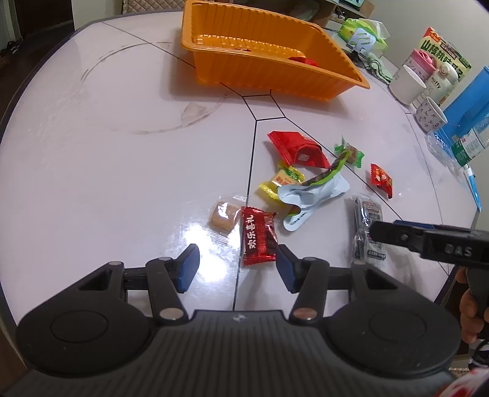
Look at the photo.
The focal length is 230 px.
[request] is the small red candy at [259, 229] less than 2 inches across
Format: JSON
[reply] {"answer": true}
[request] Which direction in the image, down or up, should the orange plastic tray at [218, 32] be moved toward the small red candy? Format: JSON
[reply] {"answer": "down"}
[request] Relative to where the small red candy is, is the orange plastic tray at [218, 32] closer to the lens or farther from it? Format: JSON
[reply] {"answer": "farther"}
